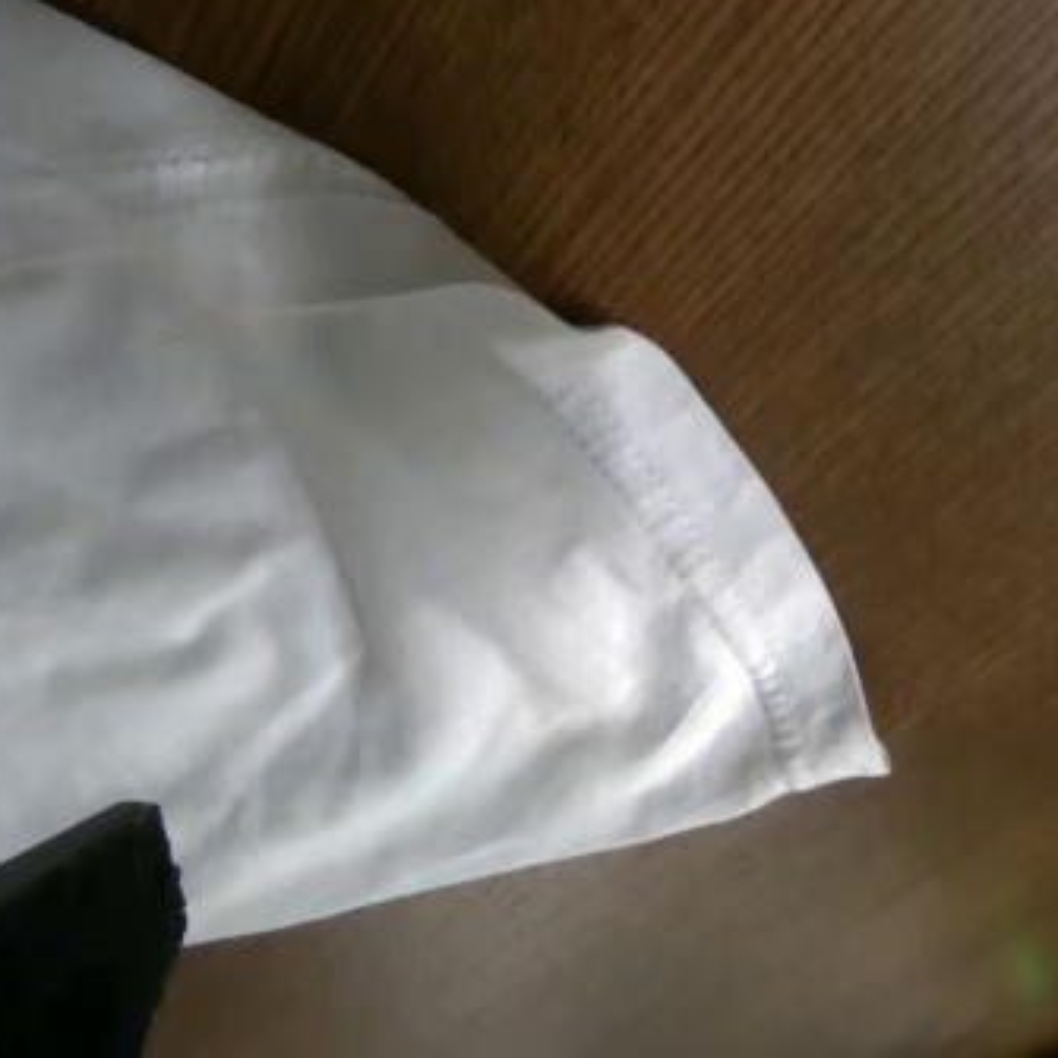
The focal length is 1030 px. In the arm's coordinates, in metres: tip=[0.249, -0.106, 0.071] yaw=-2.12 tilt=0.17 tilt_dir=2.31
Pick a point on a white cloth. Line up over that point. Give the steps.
White cloth: pixel (175, 510)
Spot straight below the gripper: (681, 431)
Error right in the picture ≈ -0.081 m
Error up in the picture ≈ -0.013 m
Picture right, in the arm's axes = (cos(yaw), sin(yaw)) = (cos(-2.12), sin(-2.12)) = (-0.522, -0.853)
Picture up, in the arm's axes = (-sin(yaw), cos(yaw)) = (0.853, -0.522)
Move = error right × picture right + error up × picture up = -0.081 × (-0.522, -0.853) + (-0.013) × (0.853, -0.522) = (0.031, 0.076) m
New position = tip + move = (0.249, -0.106) + (0.031, 0.076) = (0.280, -0.030) m
Distance to move = √(0.031² + 0.076²) = 0.082 m
Lined up to begin with (within 0.02 m)? 0.082 ≥ 0.02, so no
